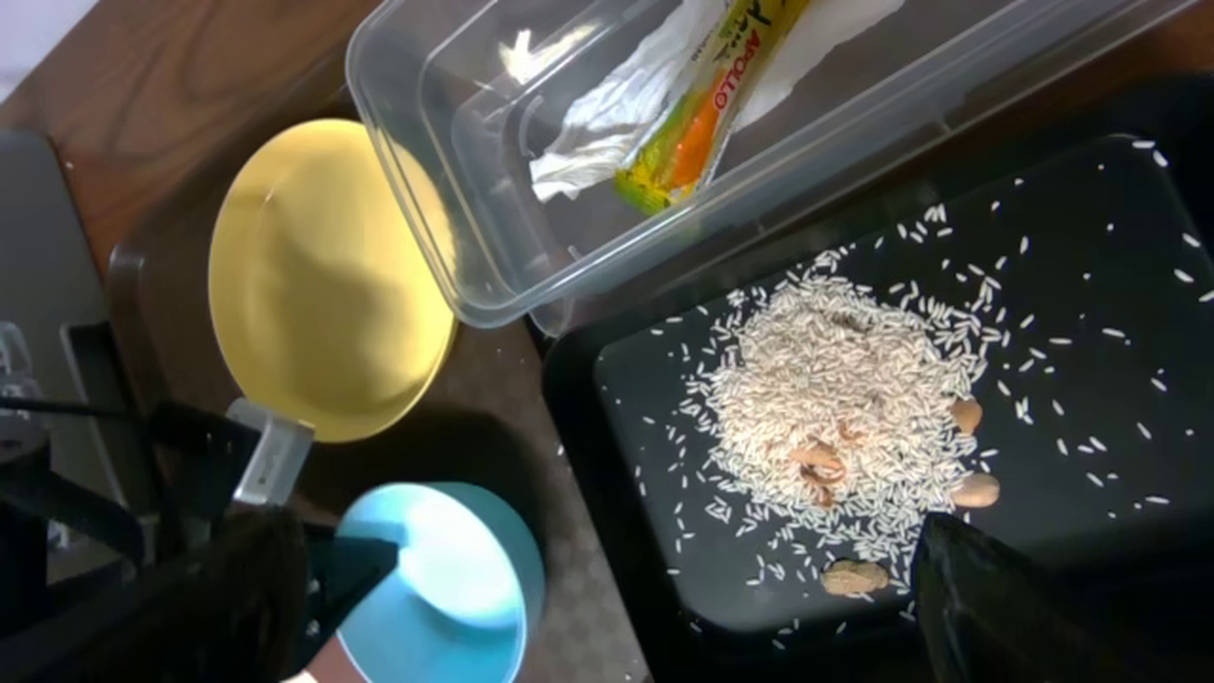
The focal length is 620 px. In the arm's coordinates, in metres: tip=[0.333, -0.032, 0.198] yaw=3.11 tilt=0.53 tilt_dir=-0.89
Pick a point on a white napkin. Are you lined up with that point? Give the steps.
White napkin: at (613, 112)
Spot straight below the gripper: (761, 400)
Offset right in the image ~ -0.066 m
Offset up in the image ~ 0.132 m
Image right, in the arm's axes = (cos(yaw), sin(yaw)) = (cos(3.11), sin(3.11)) = (-1.000, 0.032)
Image up, in the arm's axes = (-sin(yaw), cos(yaw)) = (-0.032, -1.000)
Move = offset right * image right + offset up * image up = -0.066 * (-1.000, 0.032) + 0.132 * (-0.032, -1.000) = (0.062, -0.134) m
Target = tip + move = (0.333, -0.032) + (0.062, -0.134) = (0.395, -0.166) m
Length of the move = sqrt(0.062**2 + (-0.134)**2) = 0.148 m
Lined up (within 0.02 m)? 0.148 >= 0.02, so no
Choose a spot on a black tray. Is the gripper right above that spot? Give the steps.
Black tray: at (613, 363)
Spot straight below the gripper: (761, 400)
Offset right in the image ~ -0.074 m
Offset up in the image ~ 0.015 m
Image right, in the arm's axes = (cos(yaw), sin(yaw)) = (cos(3.11), sin(3.11)) = (-1.000, 0.032)
Image up, in the arm's axes = (-sin(yaw), cos(yaw)) = (-0.032, -1.000)
Move = offset right * image right + offset up * image up = -0.074 * (-1.000, 0.032) + 0.015 * (-0.032, -1.000) = (0.074, -0.017) m
Target = tip + move = (0.333, -0.032) + (0.074, -0.017) = (0.407, -0.049) m
Length of the move = sqrt(0.074**2 + (-0.017)**2) = 0.076 m
Lined up (within 0.02 m)? 0.076 >= 0.02, so no
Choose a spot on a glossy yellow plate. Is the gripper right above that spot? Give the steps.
Glossy yellow plate: at (331, 313)
Spot straight below the gripper: (761, 400)
Offset right in the image ~ -0.254 m
Offset up in the image ~ 0.038 m
Image right, in the arm's axes = (cos(yaw), sin(yaw)) = (cos(3.11), sin(3.11)) = (-1.000, 0.032)
Image up, in the arm's axes = (-sin(yaw), cos(yaw)) = (-0.032, -1.000)
Move = offset right * image right + offset up * image up = -0.254 * (-1.000, 0.032) + 0.038 * (-0.032, -1.000) = (0.253, -0.046) m
Target = tip + move = (0.333, -0.032) + (0.253, -0.046) = (0.586, -0.078) m
Length of the move = sqrt(0.253**2 + (-0.046)**2) = 0.257 m
Lined up (within 0.02 m)? 0.257 >= 0.02, so no
